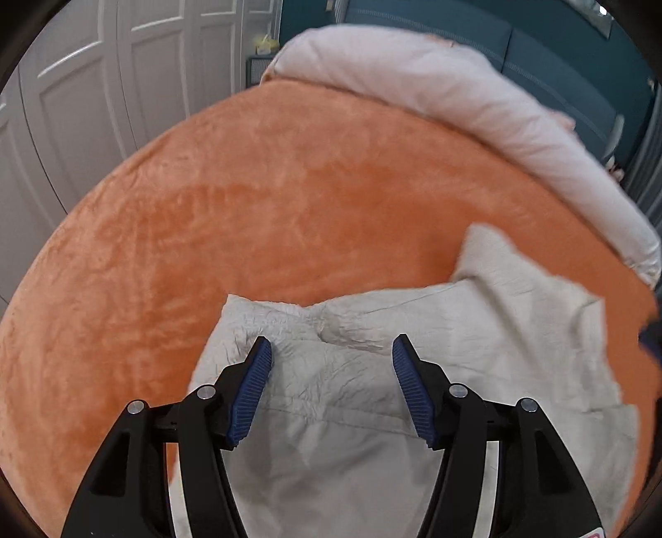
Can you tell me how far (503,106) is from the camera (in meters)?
0.408

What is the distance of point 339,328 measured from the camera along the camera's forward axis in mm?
153

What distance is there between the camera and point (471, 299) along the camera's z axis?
0.173 metres

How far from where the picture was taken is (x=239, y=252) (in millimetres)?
213

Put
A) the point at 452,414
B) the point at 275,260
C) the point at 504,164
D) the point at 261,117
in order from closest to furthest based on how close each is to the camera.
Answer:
the point at 452,414 < the point at 275,260 < the point at 261,117 < the point at 504,164

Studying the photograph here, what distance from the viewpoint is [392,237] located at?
0.254 metres

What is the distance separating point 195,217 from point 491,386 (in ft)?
0.960

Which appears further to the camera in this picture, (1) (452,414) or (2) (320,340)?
(2) (320,340)

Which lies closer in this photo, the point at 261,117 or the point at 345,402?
the point at 345,402

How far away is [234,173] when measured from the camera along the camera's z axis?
10.85 inches

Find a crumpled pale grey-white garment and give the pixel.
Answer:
(372,393)

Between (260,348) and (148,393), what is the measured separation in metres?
0.113

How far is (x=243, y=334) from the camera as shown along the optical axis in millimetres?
136

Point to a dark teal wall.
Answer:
[559,50]

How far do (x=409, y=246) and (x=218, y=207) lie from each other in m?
0.201

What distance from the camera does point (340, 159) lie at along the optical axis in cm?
32.7

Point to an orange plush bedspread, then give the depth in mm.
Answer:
(269, 199), 257 mm

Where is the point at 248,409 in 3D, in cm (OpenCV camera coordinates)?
(-3.1, 4.7, 8.1)

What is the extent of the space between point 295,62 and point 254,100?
23.4cm

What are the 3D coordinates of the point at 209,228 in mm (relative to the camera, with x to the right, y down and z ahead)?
(-119, -49, 222)
